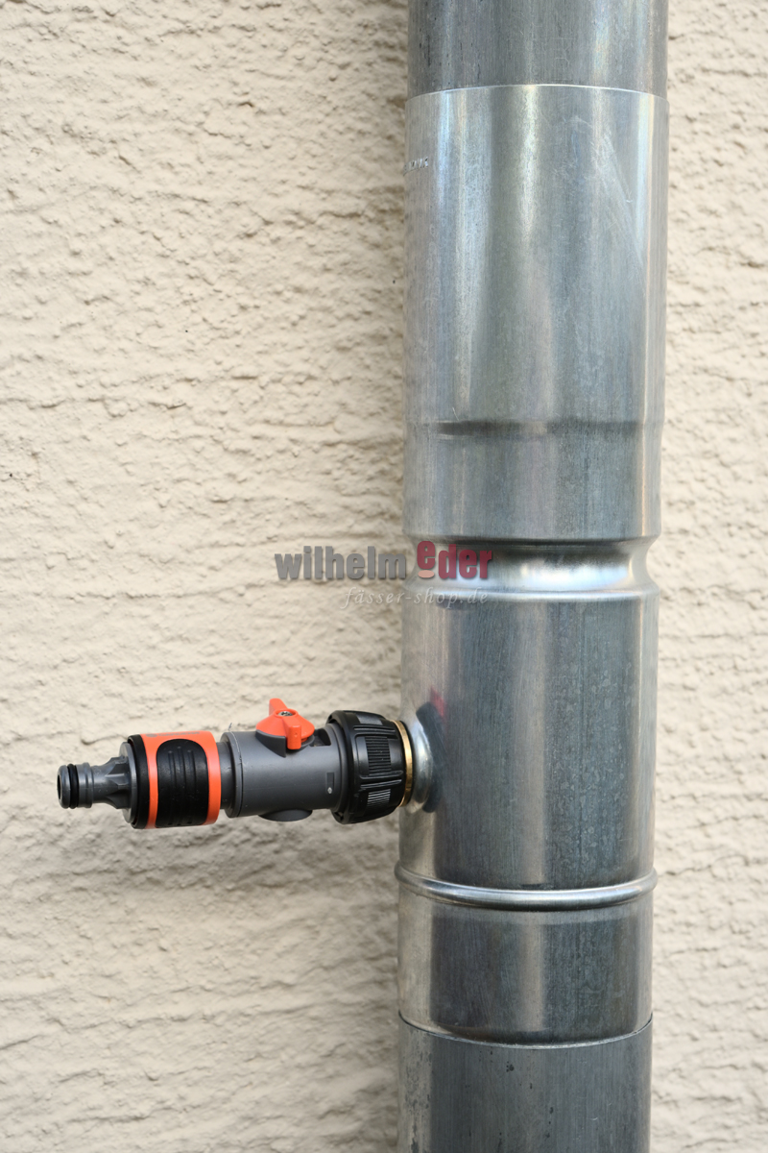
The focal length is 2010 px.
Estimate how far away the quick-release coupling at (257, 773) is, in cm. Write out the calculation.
Edges: (57, 771), (414, 760)
Actual size ~ 13.5 cm
Apparent size = sqrt((414 - 57)**2 + (771 - 760)**2) = 357 px
Distance from the camera = focal length * actual size / apparent size = 2010 * 13.5 / 357 = 76.0 cm
